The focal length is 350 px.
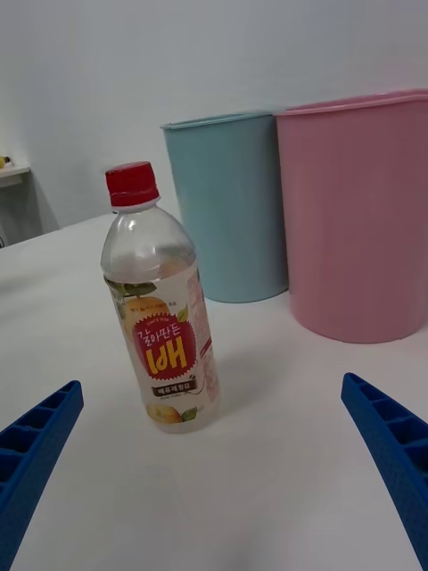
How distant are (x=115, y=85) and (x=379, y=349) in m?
0.75

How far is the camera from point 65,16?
80.6 centimetres

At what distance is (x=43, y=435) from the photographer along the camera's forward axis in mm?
105

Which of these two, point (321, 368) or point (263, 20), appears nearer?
point (321, 368)

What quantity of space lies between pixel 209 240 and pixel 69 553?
0.32 m

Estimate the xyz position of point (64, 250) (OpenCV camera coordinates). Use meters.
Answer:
(-0.319, -0.083, 0.766)

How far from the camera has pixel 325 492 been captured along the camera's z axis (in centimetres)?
22.8

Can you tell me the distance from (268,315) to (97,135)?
746mm

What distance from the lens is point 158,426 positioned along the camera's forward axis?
29.3cm

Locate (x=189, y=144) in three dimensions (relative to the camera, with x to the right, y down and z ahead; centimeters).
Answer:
(-2.2, -15.4, 37.5)

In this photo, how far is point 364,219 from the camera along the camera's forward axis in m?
0.29

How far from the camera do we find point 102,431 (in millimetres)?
301

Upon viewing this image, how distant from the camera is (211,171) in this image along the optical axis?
379 mm

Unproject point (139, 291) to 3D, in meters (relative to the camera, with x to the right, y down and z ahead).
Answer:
(-0.046, 0.002, 0.228)

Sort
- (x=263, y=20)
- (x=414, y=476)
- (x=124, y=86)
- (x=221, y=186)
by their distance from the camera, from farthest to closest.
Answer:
(x=124, y=86) > (x=263, y=20) > (x=221, y=186) > (x=414, y=476)

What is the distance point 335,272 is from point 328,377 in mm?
97

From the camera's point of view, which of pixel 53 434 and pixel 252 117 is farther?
pixel 252 117

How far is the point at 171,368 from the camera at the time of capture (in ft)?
0.85

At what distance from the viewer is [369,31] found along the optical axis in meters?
0.36

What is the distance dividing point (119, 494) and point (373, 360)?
0.24m

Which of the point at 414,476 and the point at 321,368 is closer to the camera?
the point at 414,476

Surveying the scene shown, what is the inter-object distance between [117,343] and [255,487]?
0.787ft

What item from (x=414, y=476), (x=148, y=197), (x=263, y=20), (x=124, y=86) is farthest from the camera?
(x=124, y=86)
